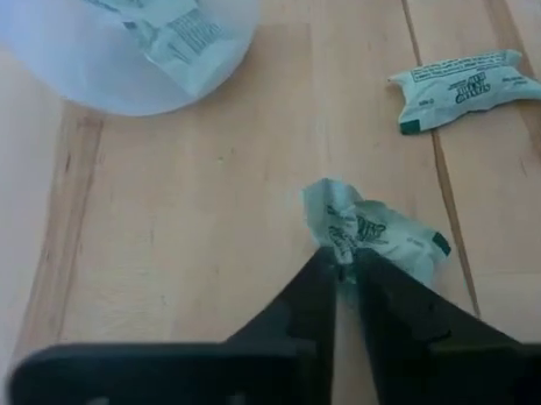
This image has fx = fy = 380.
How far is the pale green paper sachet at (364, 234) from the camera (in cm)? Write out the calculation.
Physical span: about 4.3 cm
Edges: (304, 203), (433, 271)
Apparent span = sqrt((433 - 304)^2 + (271 - 203)^2) = 146 px
Depth = focal length * physical span / apparent span = 380 * 4.3 / 146 = 11.2 cm
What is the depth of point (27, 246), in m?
0.117
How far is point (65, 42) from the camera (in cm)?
9.8
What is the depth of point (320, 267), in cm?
9.0
